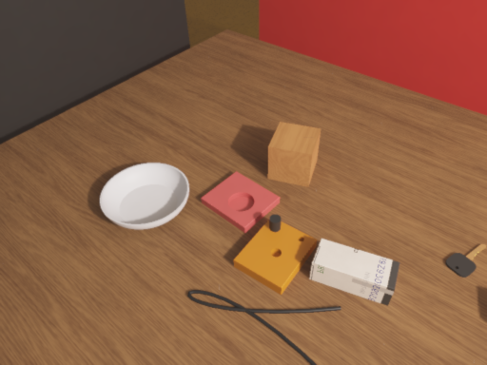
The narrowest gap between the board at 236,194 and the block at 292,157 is 2.4 cm.
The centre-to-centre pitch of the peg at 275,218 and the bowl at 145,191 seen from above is 16.3 cm.
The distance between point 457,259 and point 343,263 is 13.6 cm.
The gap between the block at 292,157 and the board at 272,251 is 7.5 cm.
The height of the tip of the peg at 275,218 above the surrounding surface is 1.6 cm.
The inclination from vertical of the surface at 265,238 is 90°.
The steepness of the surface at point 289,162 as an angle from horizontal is 90°.
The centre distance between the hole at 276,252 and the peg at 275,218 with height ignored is 3.5 cm.
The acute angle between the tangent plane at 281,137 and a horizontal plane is 0°.
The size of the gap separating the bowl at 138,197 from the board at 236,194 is 1.8 cm.
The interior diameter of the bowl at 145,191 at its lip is 10.3 cm.
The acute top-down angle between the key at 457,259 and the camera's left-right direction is 34°.
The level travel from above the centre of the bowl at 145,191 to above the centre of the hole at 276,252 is 17.6 cm.
